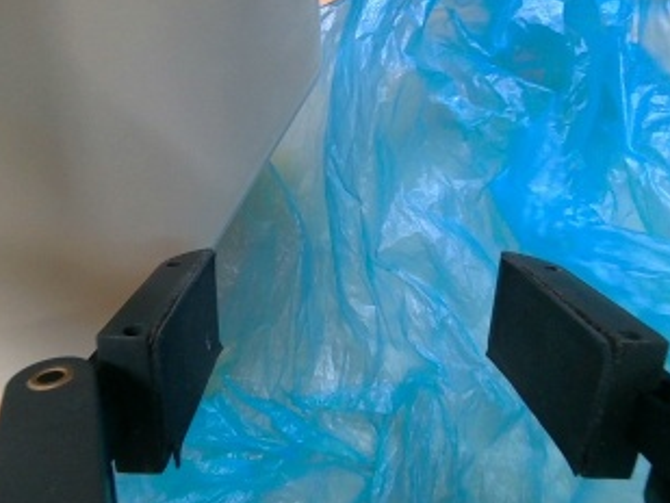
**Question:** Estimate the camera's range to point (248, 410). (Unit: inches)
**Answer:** About 6.4 inches from the camera.

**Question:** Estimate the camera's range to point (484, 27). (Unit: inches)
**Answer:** About 10.9 inches from the camera.

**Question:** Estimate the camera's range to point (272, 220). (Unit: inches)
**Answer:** About 8.3 inches from the camera.

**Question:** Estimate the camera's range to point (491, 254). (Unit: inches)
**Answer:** About 7.4 inches from the camera.

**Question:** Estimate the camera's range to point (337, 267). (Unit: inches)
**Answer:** About 7.6 inches from the camera.

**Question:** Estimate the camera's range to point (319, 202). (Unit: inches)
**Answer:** About 8.4 inches from the camera.

